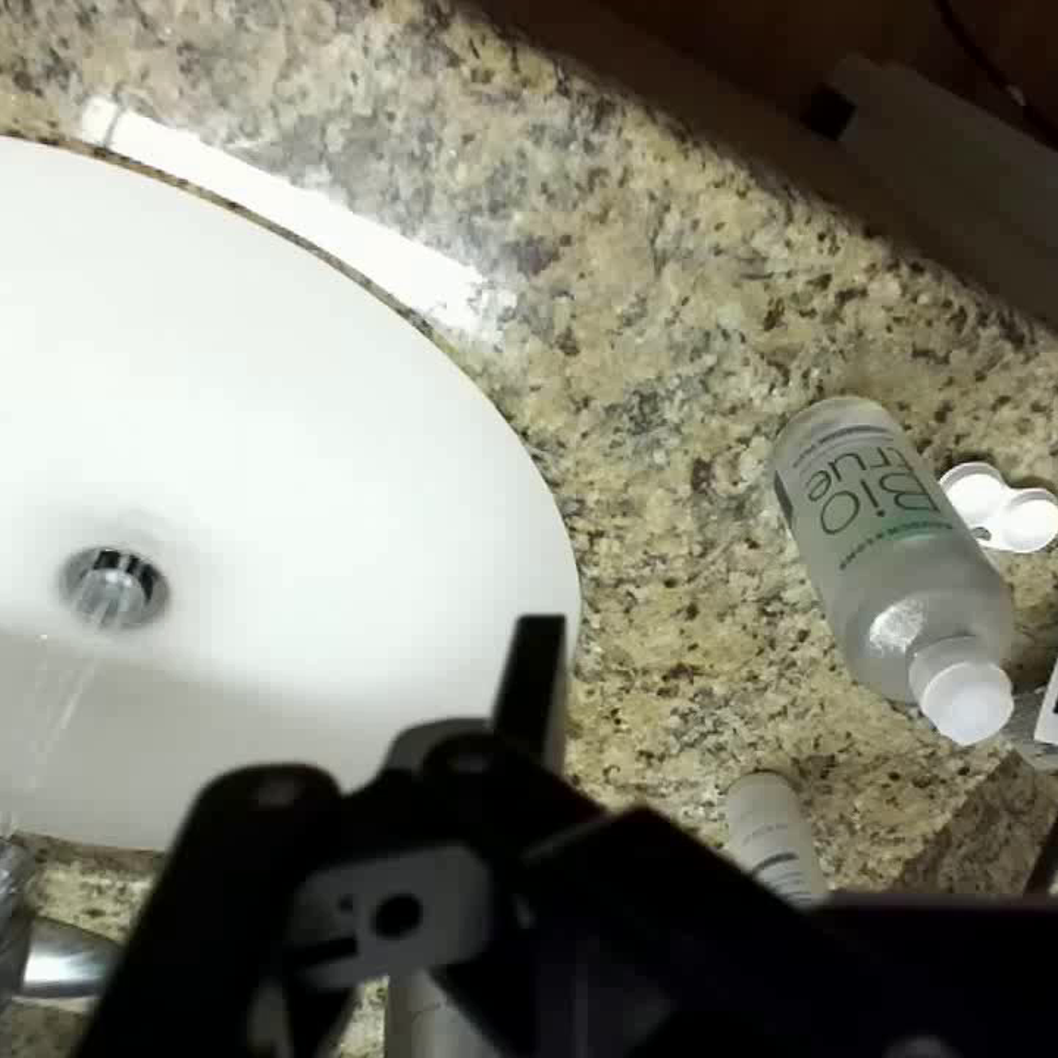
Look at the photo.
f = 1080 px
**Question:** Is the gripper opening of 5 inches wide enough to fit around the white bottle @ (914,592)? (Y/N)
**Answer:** Y

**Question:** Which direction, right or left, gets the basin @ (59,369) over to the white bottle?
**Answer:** right

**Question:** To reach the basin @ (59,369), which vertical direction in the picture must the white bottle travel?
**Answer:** up

